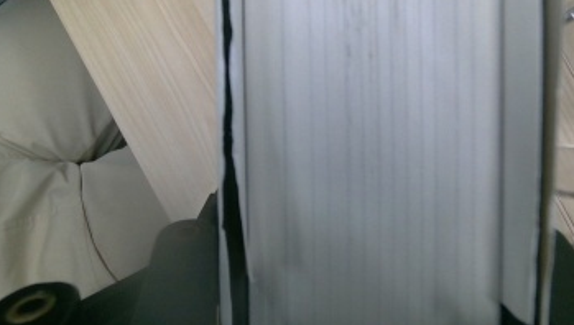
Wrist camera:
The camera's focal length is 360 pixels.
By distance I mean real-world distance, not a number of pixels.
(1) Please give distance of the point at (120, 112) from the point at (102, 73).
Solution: 1.5 inches
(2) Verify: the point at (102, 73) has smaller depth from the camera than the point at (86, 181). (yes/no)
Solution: yes
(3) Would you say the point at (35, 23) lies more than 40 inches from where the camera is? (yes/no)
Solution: no
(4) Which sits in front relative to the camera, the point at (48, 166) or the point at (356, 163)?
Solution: the point at (356, 163)
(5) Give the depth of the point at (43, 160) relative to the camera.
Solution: 17.0 inches
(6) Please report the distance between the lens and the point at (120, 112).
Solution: 12.1 inches
